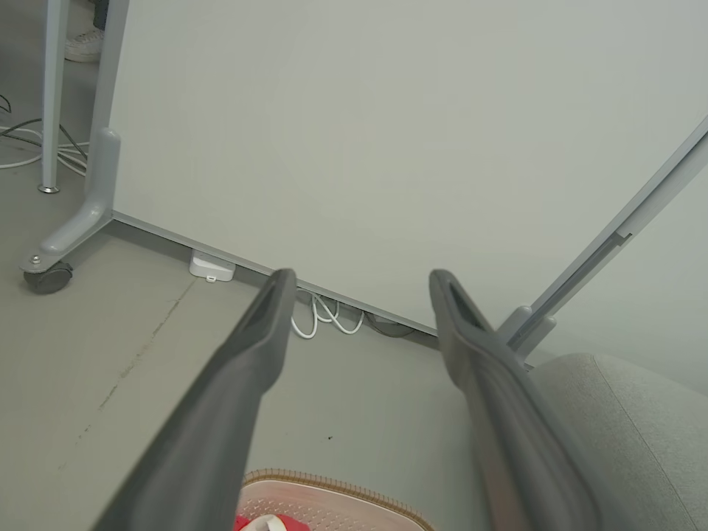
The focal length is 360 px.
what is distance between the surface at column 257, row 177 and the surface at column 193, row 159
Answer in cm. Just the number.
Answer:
11.8
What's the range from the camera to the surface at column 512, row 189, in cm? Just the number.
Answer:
68.3
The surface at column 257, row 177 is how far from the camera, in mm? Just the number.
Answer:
687
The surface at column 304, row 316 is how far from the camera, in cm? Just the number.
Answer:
84.7
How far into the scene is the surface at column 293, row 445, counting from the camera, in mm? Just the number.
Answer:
607
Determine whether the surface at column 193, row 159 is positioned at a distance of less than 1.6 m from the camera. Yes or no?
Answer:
yes
